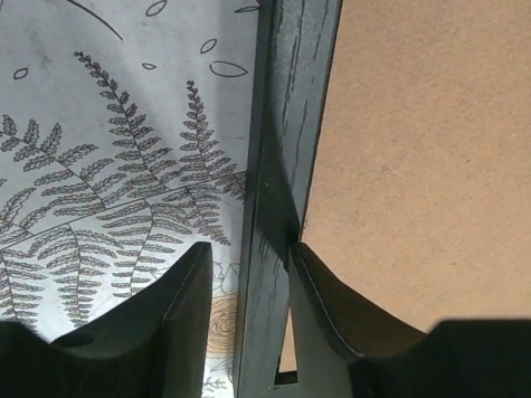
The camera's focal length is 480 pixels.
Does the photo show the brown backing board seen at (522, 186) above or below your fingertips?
above
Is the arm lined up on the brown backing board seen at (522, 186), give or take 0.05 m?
no
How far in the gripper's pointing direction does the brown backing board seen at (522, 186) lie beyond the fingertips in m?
0.024 m
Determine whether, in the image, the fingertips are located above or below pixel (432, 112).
below
